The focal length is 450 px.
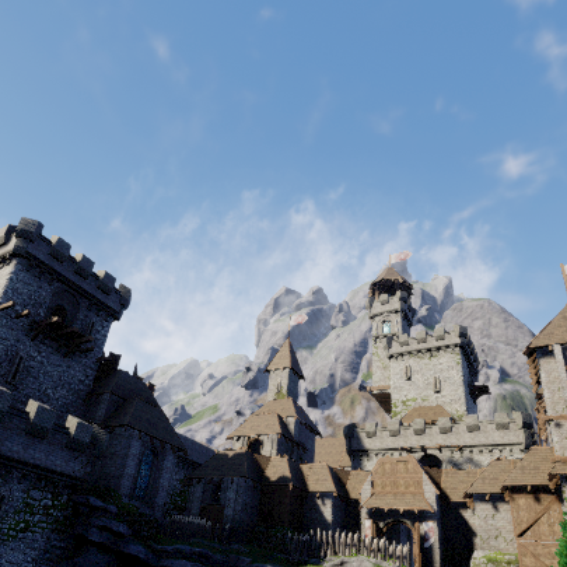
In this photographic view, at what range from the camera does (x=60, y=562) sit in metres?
24.9

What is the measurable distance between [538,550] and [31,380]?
124 ft

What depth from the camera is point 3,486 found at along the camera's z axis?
23.4 m

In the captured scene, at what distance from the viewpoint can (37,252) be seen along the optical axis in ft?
116

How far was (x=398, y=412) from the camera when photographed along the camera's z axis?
2450 inches

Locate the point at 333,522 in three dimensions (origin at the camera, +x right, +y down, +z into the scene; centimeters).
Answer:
(460, 2208, 3872)

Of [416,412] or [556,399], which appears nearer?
[556,399]

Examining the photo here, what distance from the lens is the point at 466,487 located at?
1497 inches

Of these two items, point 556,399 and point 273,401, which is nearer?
point 556,399

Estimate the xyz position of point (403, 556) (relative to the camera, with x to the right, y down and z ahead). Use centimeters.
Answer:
(879, 2006, 3085)

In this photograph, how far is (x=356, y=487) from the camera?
139 ft

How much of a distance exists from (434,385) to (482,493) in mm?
28466

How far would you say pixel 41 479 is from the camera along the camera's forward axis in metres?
25.3

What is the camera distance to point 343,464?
206 ft

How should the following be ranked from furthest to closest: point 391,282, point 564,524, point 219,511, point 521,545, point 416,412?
point 391,282, point 416,412, point 219,511, point 521,545, point 564,524

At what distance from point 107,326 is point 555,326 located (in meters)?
36.8

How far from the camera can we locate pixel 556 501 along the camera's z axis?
29608mm

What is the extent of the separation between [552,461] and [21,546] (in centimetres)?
3325

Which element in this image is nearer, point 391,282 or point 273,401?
point 273,401

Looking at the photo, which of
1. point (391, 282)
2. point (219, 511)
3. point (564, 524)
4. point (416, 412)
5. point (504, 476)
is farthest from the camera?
point (391, 282)

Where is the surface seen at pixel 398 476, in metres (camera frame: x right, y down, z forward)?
(10.03, 17.15, 38.04)

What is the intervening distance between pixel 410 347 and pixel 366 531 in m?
34.3

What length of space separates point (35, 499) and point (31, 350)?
40.0ft
